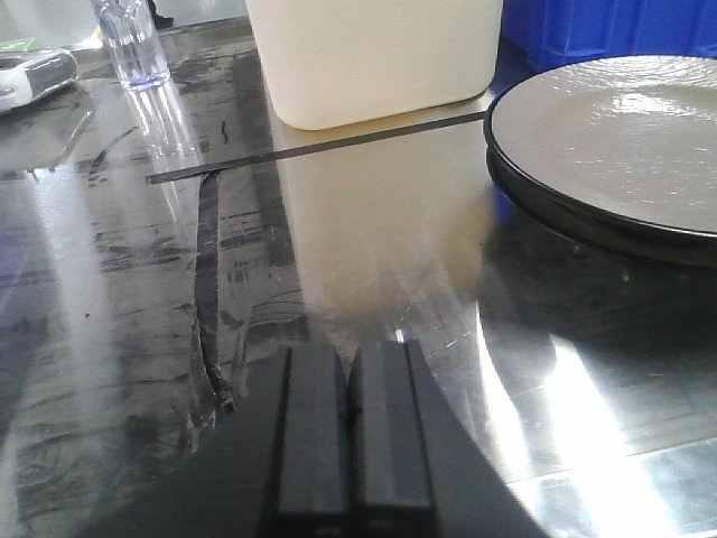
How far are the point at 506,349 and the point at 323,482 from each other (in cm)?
24.8

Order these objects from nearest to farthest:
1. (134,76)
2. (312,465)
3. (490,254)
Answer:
(312,465), (490,254), (134,76)

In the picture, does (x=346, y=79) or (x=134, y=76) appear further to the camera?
(x=134, y=76)

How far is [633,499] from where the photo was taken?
21.9cm

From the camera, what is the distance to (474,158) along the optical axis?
1.533 ft

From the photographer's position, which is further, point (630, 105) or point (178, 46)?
point (178, 46)

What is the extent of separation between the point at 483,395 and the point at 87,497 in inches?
7.82

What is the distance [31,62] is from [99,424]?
1.701 feet

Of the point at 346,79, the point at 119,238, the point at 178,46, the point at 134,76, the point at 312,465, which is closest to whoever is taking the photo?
the point at 312,465

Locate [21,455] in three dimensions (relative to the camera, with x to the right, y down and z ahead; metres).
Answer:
(-0.168, 0.109, 0.285)

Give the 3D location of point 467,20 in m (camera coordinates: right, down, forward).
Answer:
(0.107, -0.200, 0.495)

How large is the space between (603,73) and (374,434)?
0.405 m

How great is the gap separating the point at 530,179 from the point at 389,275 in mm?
111

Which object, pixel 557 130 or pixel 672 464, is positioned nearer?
pixel 672 464

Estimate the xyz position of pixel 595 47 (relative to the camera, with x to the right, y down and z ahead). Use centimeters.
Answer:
(23.4, -18.7, 52.5)

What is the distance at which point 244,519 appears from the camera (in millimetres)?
64

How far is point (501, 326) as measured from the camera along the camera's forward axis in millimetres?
316

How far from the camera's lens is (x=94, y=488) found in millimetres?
267

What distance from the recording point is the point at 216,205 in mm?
454

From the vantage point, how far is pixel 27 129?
620 mm

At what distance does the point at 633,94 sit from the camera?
0.398 m

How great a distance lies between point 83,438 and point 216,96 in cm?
44.2

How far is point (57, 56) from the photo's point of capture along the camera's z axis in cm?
68.6
